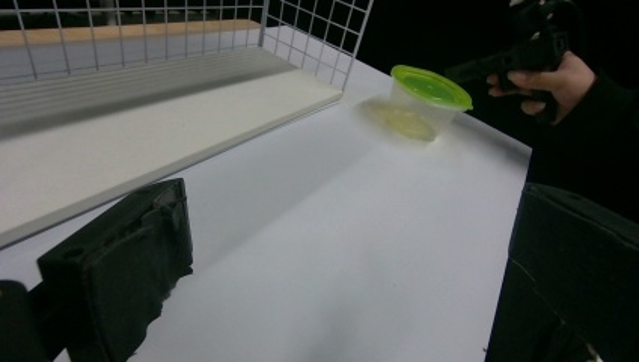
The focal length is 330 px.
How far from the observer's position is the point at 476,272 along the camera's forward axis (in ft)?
0.873

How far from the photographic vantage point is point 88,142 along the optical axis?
242 millimetres

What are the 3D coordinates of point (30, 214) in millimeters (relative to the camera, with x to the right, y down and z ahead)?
(-165, 19, 186)

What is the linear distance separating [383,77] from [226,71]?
29.1cm

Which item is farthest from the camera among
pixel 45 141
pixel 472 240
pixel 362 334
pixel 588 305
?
pixel 472 240

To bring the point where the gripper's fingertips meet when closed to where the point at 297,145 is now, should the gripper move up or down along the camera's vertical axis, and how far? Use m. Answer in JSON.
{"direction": "up", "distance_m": 0.039}

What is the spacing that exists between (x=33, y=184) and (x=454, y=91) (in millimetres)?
430

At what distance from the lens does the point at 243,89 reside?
0.368m

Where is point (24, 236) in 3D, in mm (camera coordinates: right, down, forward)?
(-169, 31, 186)

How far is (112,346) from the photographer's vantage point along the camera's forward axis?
0.200 feet

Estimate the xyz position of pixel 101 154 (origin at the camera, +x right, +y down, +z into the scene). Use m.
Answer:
(-0.158, -0.019, 0.236)

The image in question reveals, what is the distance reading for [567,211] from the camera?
6.9cm

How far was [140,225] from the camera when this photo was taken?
0.069 m

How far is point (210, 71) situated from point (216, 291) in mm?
276

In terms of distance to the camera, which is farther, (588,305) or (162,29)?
(162,29)

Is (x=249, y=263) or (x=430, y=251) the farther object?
(x=430, y=251)

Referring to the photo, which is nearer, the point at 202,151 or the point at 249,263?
the point at 249,263

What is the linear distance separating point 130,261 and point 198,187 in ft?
0.653

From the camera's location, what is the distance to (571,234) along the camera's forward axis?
6.8 cm

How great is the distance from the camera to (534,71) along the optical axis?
406 mm

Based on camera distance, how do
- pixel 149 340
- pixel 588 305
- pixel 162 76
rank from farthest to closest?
pixel 162 76 → pixel 149 340 → pixel 588 305

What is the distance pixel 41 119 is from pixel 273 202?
18.6cm

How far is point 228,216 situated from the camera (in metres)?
0.241

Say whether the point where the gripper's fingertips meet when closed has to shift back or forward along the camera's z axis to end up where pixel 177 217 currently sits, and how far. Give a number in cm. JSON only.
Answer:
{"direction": "back", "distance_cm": 3.1}

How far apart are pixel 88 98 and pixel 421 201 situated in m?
0.316

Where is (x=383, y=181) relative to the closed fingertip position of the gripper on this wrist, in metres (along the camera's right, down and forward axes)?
(0.054, -0.002, 0.218)

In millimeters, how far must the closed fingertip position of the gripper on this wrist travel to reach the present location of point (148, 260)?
64
